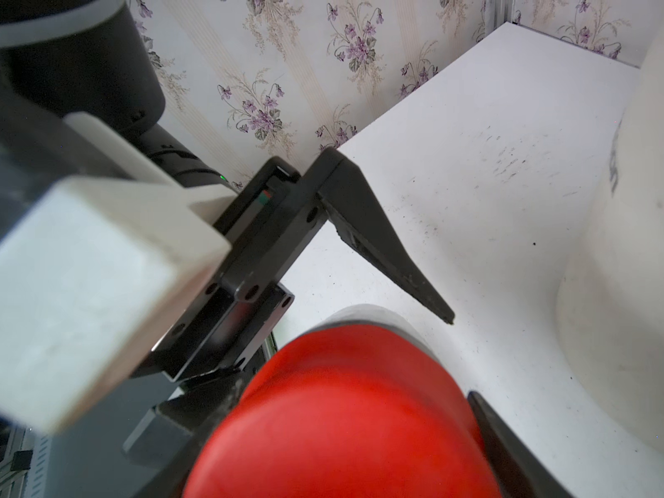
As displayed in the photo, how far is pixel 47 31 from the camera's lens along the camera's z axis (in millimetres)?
92

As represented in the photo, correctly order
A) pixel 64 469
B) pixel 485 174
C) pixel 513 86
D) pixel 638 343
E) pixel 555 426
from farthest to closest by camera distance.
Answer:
1. pixel 64 469
2. pixel 513 86
3. pixel 485 174
4. pixel 555 426
5. pixel 638 343

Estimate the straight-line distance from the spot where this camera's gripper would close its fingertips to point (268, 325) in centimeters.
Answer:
7.5

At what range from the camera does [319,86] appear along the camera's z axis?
0.571 m

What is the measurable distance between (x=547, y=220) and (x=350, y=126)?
0.450m

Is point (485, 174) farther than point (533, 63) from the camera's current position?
No

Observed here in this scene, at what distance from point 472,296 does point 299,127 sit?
0.472 m

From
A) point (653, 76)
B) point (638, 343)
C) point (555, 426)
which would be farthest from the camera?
point (555, 426)

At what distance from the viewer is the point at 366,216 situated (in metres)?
0.115

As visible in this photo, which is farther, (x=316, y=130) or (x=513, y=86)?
(x=316, y=130)

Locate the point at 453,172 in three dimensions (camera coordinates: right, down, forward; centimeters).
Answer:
(20.8, -12.1, 45.7)

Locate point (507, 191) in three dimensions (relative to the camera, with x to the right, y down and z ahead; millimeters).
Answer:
(268, -81, 401)

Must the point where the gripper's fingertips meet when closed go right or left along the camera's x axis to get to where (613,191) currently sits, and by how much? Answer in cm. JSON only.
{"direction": "right", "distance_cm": 13.9}

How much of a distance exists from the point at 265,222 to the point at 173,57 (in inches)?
19.36

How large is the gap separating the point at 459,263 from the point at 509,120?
26.8 centimetres

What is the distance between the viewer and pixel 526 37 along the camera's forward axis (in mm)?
524

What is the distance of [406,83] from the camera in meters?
0.633

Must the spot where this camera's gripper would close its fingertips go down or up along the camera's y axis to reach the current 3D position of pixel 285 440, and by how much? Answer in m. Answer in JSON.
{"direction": "up", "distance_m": 0.017}

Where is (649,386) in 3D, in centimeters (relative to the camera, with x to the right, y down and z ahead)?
(19.8, 8.0, 15.7)

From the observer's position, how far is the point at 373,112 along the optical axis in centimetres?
65.0

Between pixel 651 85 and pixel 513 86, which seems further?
pixel 513 86

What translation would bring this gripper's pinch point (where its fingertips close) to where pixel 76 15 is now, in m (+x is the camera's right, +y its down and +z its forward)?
(-0.091, -0.120, 0.002)

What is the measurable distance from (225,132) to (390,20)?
0.381 m

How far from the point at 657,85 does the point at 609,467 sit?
0.318 m

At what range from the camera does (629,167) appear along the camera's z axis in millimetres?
116

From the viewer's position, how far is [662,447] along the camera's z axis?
8.12 inches

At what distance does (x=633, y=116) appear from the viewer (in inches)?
4.46
